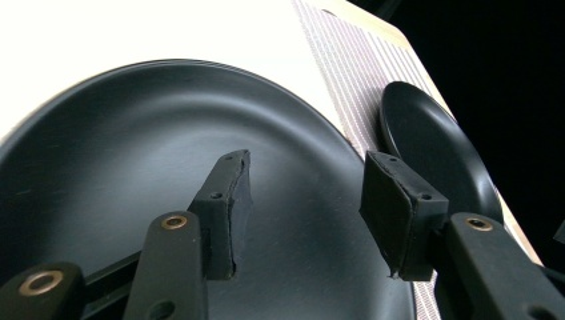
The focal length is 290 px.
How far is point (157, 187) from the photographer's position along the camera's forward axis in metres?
0.15

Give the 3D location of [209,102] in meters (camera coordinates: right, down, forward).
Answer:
(-0.043, -0.035, 0.174)

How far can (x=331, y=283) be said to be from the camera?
17.1cm

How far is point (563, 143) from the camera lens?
24.27 inches

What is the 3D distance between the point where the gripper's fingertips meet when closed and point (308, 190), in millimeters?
84

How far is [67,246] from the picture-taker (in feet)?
0.35

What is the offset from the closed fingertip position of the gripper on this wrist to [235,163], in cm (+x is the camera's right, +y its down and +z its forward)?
(-2.6, -0.5, -1.8)

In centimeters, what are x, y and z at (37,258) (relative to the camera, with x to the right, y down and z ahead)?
(-8.2, 3.3, 9.7)

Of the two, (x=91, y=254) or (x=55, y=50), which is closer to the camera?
(x=91, y=254)

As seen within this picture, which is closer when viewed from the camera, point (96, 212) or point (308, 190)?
point (96, 212)

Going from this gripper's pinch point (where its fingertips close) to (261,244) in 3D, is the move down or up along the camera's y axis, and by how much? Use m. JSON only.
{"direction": "down", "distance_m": 0.042}

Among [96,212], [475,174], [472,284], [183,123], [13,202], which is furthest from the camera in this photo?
[475,174]

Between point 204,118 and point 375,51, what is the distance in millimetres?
376

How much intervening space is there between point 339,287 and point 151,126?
14.1 cm

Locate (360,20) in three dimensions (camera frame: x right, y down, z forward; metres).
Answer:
(0.136, -0.237, 0.491)

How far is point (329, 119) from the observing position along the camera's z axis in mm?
293

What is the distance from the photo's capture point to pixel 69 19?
180 mm

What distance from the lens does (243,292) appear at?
0.482ft

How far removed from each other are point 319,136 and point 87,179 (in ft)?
0.46

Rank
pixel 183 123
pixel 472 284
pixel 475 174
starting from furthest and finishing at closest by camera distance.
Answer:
pixel 475 174 → pixel 183 123 → pixel 472 284

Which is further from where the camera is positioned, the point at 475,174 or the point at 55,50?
the point at 475,174

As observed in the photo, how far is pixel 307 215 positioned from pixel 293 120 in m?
0.07

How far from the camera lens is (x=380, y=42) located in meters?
0.49

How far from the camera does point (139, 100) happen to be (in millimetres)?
147

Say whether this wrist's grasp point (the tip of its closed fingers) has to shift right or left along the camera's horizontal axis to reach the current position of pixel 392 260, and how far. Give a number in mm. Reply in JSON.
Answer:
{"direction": "right", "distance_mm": 22}

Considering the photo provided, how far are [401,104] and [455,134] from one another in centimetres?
9.3

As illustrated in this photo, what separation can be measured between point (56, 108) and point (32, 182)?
0.03m
